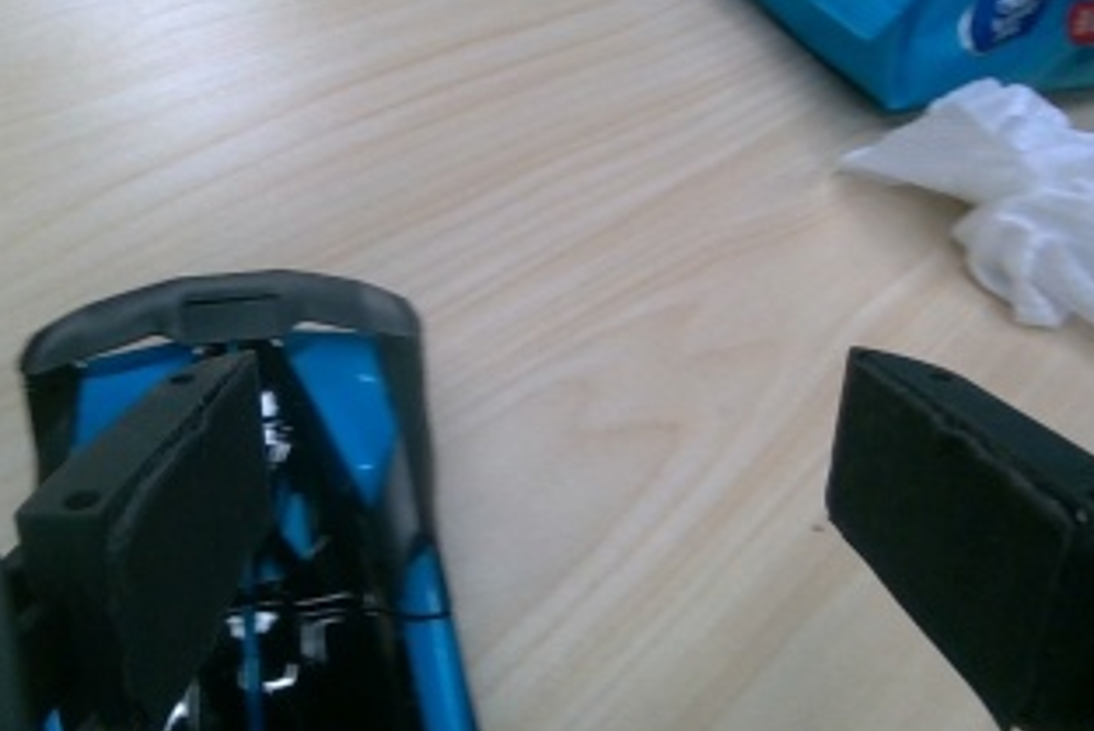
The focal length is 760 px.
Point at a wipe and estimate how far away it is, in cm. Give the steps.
Position in the image: (1074, 250)
Edge pixels: (999, 291), (1064, 117)
Span in pixels = sqrt((1064 - 999)^2 + (291 - 117)^2) = 186 px
Actual span ≈ 4.9 cm
Distance = focal length * actual span / span in pixels = 760 * 4.9 / 186 = 20.0 cm
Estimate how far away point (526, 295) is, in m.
0.193
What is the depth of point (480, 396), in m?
0.175
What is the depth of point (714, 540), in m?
0.166
